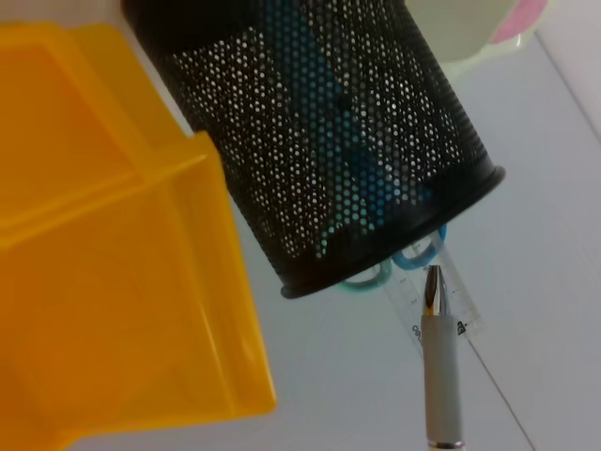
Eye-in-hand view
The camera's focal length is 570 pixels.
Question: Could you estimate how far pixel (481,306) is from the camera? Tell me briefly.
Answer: The estimated depth of pixel (481,306) from the camera is 53.3 centimetres.

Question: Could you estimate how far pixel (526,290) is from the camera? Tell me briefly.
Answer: The estimated depth of pixel (526,290) from the camera is 57.8 centimetres.

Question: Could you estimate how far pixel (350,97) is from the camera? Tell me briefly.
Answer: The estimated depth of pixel (350,97) from the camera is 15.3 centimetres.

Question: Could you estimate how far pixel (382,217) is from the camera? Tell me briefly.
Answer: The estimated depth of pixel (382,217) from the camera is 15.3 centimetres.

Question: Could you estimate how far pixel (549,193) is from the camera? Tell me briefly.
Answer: The estimated depth of pixel (549,193) from the camera is 65.8 centimetres.

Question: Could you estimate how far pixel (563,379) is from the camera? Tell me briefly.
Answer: The estimated depth of pixel (563,379) from the camera is 56.5 centimetres.

